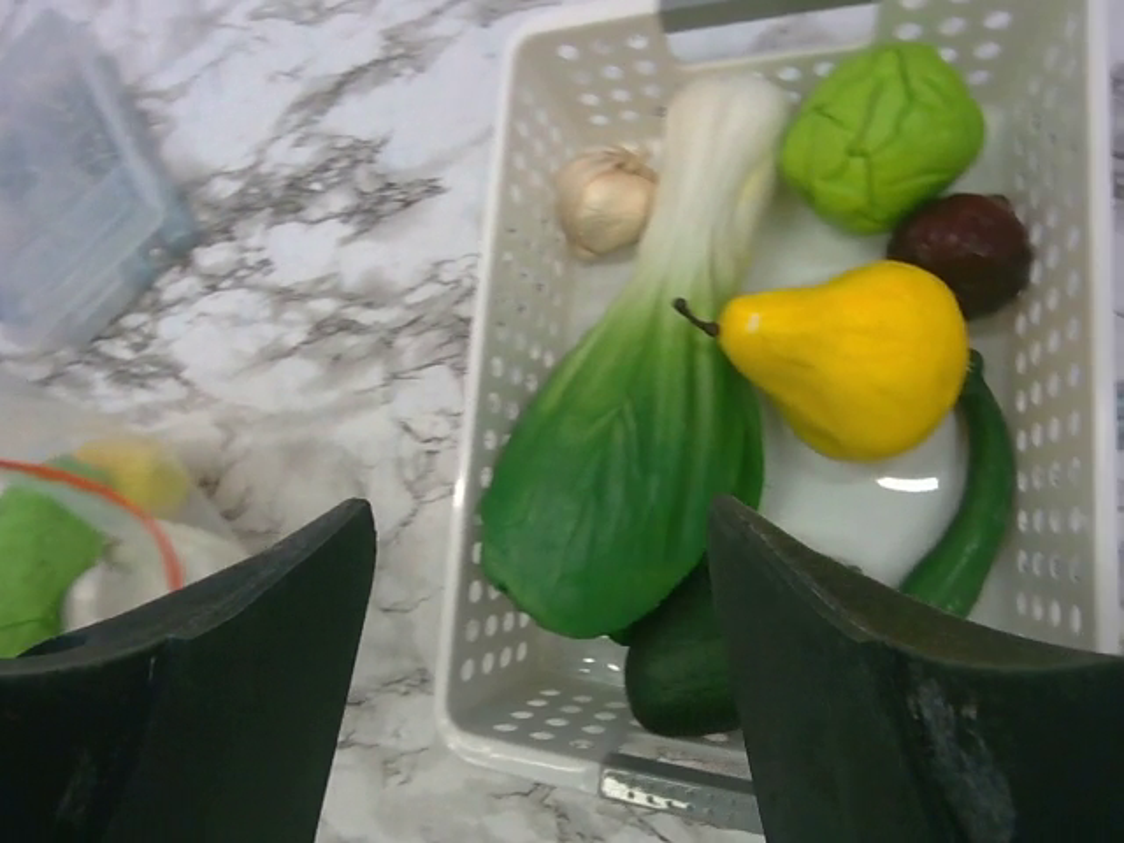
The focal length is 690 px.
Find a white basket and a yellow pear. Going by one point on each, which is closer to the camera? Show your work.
White basket: at (533, 706), depth ≈ 27.9 cm
Yellow pear: at (861, 352), depth ≈ 23.0 cm
Depths: 23.0 < 27.9
Closer: yellow pear
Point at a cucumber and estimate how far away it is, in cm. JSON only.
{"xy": [945, 580], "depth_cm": 24.8}
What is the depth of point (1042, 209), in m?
0.24
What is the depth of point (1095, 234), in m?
0.20
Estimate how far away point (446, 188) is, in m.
0.39
